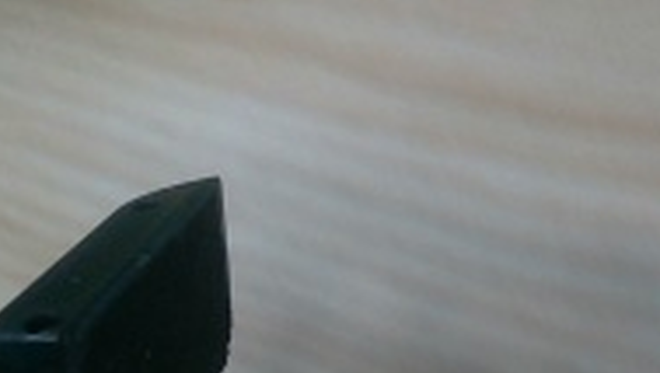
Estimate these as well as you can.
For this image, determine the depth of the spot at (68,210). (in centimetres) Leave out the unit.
16.2
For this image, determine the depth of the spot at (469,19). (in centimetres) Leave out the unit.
17.6
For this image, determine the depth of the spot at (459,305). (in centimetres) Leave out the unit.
14.0
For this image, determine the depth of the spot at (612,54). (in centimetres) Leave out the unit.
16.6
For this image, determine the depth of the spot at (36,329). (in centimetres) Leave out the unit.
6.8
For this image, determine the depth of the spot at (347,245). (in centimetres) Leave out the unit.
15.0
